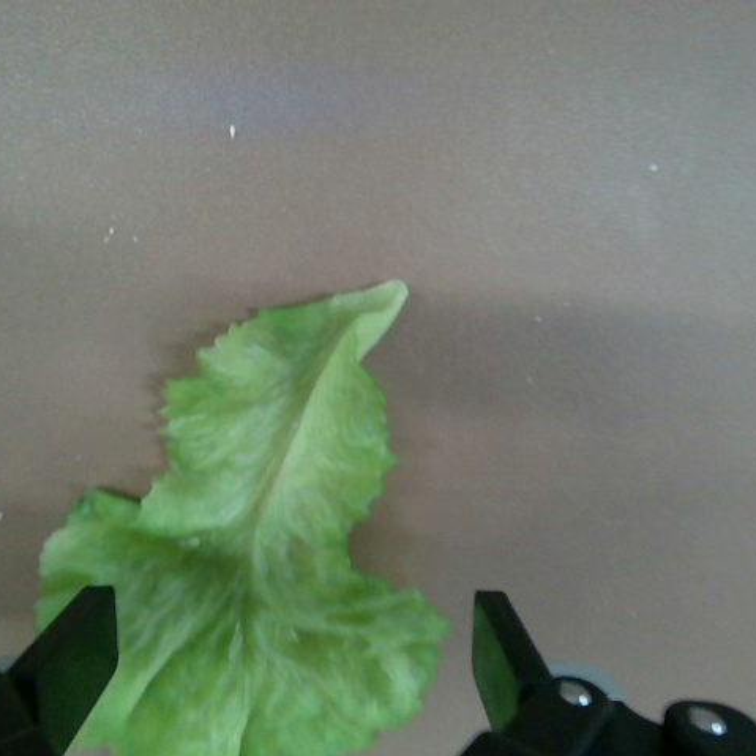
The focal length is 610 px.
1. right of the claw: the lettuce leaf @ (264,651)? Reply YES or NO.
NO
